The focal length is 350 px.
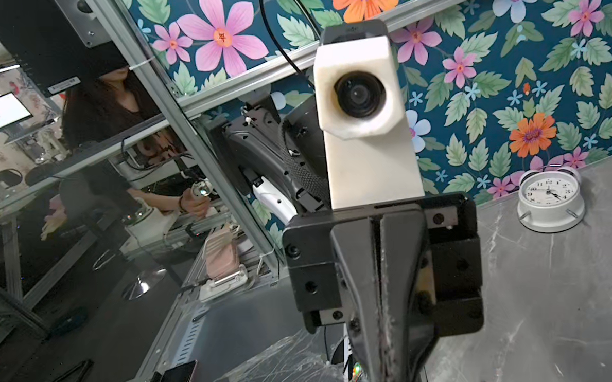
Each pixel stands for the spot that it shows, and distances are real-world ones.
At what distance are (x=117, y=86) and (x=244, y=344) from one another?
1.772 ft

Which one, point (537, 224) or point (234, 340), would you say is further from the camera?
point (234, 340)

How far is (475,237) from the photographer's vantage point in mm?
166

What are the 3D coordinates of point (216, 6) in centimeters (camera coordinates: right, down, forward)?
(-13.5, -28.4, 64.1)

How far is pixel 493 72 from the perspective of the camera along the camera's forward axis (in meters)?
0.628

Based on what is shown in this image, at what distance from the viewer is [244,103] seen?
0.702 m

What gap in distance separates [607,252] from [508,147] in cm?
30.2

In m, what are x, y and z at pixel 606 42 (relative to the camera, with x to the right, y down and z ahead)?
(0.581, -0.275, 0.570)

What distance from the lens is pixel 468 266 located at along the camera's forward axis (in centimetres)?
16.7

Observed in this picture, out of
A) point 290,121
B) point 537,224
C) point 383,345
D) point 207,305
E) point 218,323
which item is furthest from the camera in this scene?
point 207,305

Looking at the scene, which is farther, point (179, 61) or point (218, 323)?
point (218, 323)

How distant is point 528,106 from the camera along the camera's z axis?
645 millimetres

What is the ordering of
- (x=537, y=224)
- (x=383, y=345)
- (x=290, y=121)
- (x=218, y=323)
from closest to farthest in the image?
1. (x=383, y=345)
2. (x=290, y=121)
3. (x=537, y=224)
4. (x=218, y=323)

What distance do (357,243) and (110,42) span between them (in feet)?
2.614

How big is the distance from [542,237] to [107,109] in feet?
2.900

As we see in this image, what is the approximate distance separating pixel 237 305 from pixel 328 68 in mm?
741

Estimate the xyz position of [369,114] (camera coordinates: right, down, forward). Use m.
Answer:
(0.029, -0.031, 0.147)

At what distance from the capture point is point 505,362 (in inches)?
16.33

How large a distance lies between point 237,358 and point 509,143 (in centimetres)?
68.7

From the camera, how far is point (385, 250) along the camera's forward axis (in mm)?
141

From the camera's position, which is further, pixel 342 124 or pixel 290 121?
pixel 290 121

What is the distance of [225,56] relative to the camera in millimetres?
675

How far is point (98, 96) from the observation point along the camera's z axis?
81.7cm
